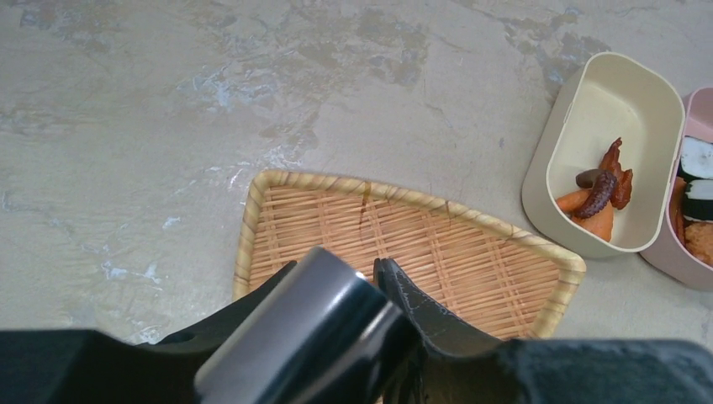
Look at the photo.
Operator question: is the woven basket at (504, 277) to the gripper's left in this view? no
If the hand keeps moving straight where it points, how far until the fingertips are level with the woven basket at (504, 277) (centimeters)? The gripper's remaining advance to be level with the woven basket at (504, 277) is 5.1 cm.
